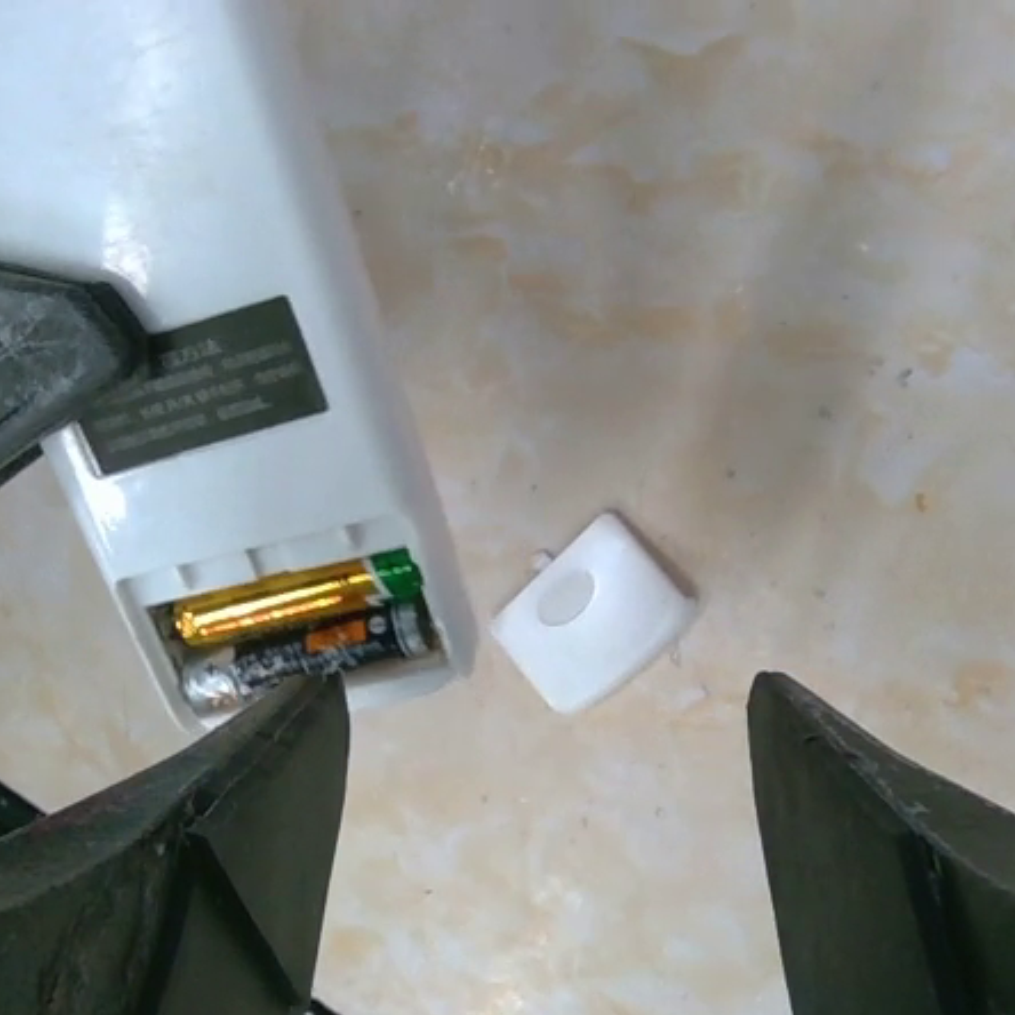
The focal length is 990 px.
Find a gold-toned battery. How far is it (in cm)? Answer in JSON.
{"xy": [307, 595], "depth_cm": 15.4}
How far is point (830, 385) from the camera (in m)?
0.23
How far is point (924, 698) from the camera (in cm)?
23.6
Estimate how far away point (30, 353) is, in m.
0.13
